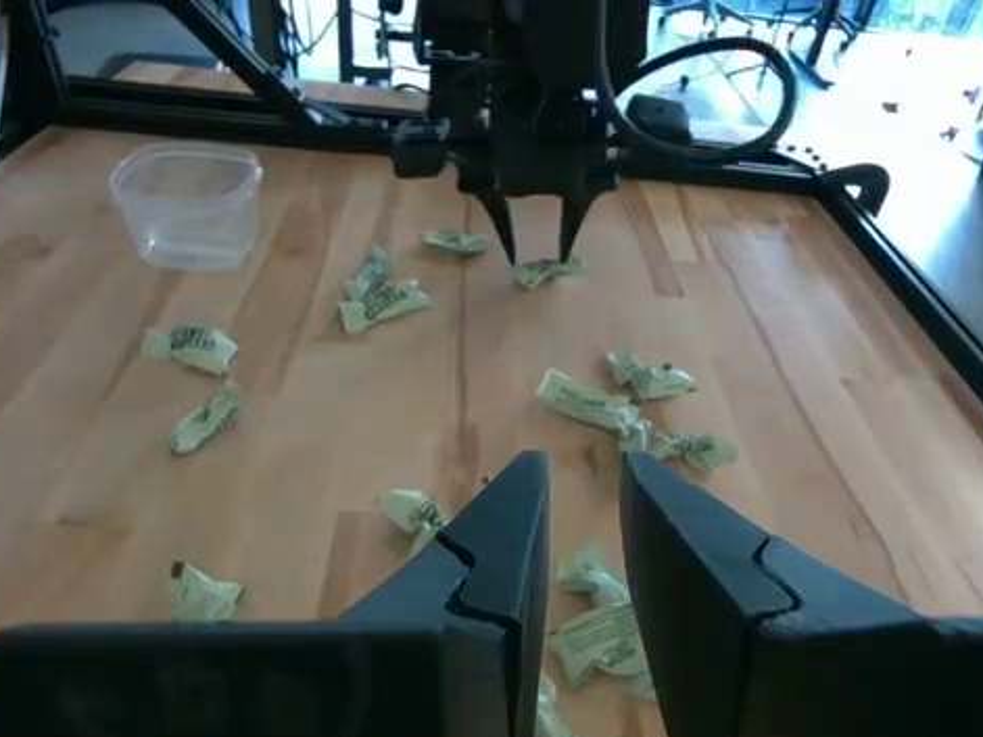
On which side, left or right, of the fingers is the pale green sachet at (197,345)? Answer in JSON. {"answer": "left"}
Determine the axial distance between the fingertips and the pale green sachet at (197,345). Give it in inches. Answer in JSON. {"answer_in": 11}
